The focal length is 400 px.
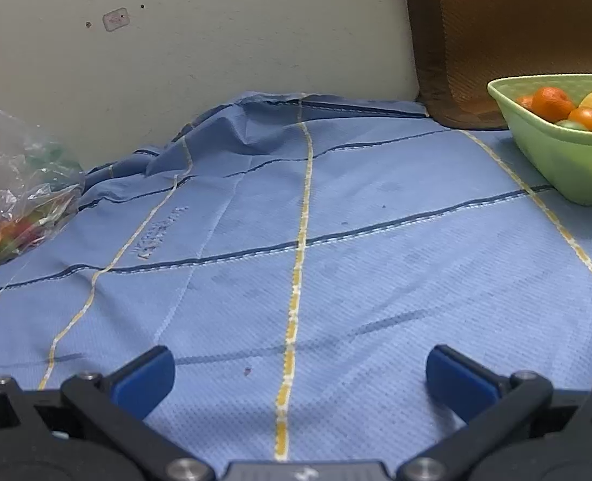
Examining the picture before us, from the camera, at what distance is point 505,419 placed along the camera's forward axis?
2.57 inches

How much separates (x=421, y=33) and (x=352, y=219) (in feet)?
1.025

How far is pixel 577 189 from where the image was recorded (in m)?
0.208

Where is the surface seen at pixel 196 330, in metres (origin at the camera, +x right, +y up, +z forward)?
(-0.054, -0.048, 0.210)

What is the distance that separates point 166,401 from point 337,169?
245 millimetres

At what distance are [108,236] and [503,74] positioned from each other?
505 mm

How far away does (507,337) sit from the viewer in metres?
0.152

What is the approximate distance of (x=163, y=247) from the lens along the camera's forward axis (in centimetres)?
30.6

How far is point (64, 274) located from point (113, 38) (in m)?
0.319

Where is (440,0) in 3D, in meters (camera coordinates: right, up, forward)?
(0.170, 0.290, 0.398)

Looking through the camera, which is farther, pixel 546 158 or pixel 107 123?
pixel 107 123

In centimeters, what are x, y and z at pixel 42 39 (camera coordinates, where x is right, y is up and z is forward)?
(-34.9, 27.9, 42.1)

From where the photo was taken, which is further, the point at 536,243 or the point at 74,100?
the point at 74,100

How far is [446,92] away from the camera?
459mm

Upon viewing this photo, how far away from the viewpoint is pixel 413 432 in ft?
0.429

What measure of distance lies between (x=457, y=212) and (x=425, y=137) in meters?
0.161

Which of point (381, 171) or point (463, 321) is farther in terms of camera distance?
point (381, 171)

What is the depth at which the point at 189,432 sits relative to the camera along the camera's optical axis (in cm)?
15.4

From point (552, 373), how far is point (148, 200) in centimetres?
40.5

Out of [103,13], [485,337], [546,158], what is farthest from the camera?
[103,13]

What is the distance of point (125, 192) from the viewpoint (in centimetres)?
46.6

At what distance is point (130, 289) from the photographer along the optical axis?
10.27 inches

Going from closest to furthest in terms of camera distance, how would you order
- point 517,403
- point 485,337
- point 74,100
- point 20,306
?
point 517,403, point 485,337, point 20,306, point 74,100
